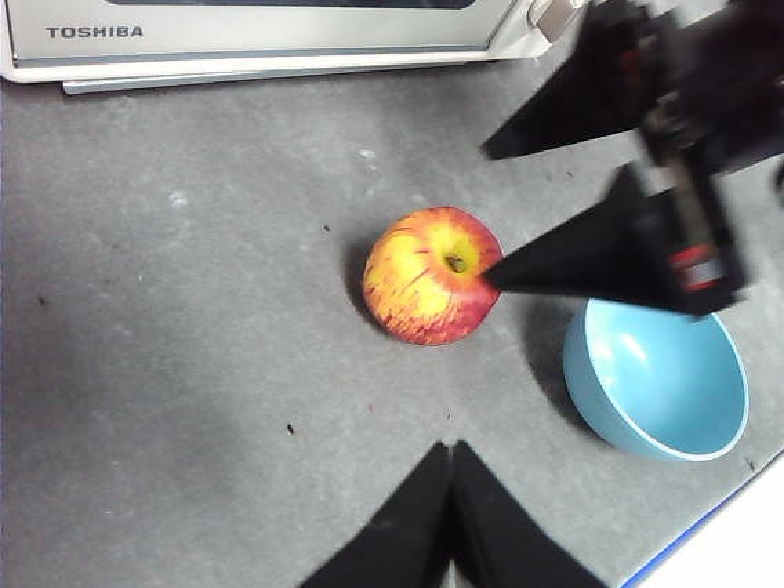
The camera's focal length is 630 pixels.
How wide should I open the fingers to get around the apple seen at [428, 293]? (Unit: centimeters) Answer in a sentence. The true width of the apple seen at [428, 293] is 7 centimeters.
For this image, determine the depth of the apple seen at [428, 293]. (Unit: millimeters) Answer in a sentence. The apple seen at [428, 293] lies at roughly 312 millimeters from the camera.
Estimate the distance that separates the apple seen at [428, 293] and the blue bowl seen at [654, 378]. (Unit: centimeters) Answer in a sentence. Measured point to point, the apple seen at [428, 293] and the blue bowl seen at [654, 378] are 19 centimeters apart.
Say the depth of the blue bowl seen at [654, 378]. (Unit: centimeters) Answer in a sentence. From the viewpoint of this photo, the blue bowl seen at [654, 378] is 42 centimeters away.
